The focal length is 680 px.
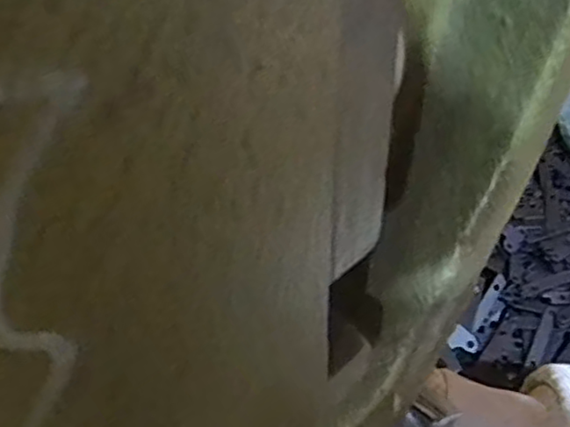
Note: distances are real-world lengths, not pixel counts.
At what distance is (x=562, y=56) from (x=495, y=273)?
1.024 ft

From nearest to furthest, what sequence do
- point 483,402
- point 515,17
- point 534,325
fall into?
point 515,17 < point 483,402 < point 534,325

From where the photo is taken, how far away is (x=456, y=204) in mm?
142

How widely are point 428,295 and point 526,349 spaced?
0.287 metres

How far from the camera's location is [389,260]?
151mm

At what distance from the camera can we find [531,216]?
17.98 inches

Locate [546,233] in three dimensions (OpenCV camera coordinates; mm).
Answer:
(180, 14, 450)

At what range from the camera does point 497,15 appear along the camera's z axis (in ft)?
0.438

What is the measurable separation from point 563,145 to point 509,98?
1.356 feet

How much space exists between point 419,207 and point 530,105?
3.2 centimetres

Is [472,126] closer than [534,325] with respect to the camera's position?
Yes

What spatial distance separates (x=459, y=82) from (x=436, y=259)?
0.038 m

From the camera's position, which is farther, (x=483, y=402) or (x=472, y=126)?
(x=483, y=402)

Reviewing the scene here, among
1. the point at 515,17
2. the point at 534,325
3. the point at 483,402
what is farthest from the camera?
the point at 534,325

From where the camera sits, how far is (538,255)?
1.437 ft

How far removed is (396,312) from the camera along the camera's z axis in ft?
0.489

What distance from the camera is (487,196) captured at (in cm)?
13.8

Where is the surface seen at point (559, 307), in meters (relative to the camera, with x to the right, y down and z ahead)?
(0.174, 0.059, 0.410)

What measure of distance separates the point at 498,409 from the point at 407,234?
0.569 ft

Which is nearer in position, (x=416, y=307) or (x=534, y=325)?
(x=416, y=307)

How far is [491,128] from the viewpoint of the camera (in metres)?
0.137

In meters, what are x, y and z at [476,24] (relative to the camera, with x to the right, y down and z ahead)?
(0.039, -0.038, 0.137)

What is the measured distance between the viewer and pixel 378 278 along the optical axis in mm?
152
